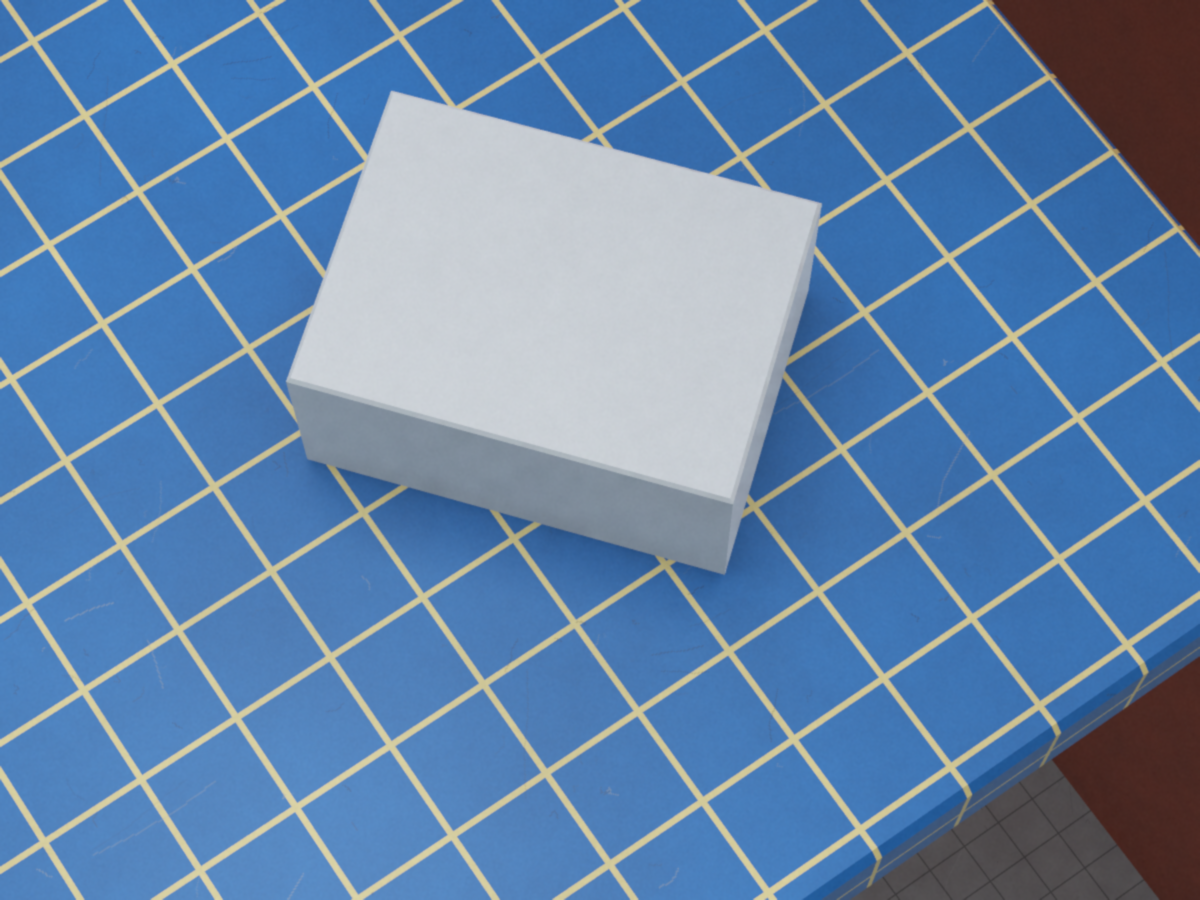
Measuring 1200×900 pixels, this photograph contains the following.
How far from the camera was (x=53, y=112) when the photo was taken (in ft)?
2.13

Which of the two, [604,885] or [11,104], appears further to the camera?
[11,104]

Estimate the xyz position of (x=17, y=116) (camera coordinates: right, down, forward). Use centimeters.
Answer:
(-13.3, -7.6, 65.0)

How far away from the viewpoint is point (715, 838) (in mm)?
589

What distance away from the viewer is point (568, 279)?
1.920ft

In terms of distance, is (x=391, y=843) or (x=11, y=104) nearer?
(x=391, y=843)

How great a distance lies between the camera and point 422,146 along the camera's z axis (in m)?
0.60

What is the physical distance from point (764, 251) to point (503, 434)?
0.07m

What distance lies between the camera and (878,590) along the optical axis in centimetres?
60.8

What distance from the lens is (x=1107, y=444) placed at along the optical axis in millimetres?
620

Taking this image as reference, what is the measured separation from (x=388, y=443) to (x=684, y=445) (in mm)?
65

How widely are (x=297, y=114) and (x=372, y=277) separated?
0.261 ft

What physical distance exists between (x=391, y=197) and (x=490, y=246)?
2.4 cm

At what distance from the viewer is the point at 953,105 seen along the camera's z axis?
0.65 m

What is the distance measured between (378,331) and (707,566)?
88 mm

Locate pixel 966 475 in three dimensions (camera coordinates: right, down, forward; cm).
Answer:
(7.9, 0.6, 61.8)

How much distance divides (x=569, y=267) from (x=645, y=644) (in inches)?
3.24

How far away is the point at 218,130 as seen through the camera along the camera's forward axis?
2.128 feet

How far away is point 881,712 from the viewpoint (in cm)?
59.9

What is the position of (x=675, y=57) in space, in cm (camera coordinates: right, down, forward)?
(1.7, -9.0, 65.5)
